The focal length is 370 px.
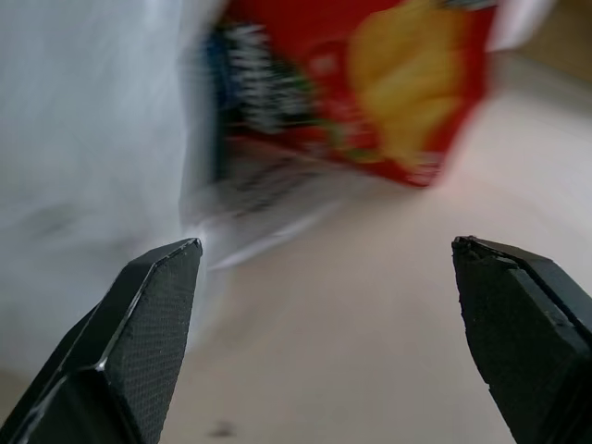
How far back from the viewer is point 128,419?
0.200ft

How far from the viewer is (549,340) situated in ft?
0.21

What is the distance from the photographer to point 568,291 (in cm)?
6.5

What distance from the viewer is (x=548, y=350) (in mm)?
63

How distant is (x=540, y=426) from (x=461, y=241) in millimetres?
46

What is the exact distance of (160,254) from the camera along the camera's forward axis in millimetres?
82

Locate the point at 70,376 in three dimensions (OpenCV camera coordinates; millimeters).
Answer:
(-34, 24, 56)

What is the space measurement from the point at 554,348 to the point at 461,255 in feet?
0.12

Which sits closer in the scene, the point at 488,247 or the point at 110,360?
the point at 110,360

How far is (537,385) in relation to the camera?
6.5 cm

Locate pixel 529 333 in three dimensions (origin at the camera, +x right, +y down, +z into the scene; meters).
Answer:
(0.045, 0.021, 0.068)

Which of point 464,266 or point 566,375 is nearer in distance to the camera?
point 566,375

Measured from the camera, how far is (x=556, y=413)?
0.204 ft

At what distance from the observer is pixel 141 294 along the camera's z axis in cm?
6.8

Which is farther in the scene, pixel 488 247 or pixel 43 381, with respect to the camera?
pixel 488 247

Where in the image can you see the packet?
(388, 84)

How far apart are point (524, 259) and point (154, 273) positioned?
74mm
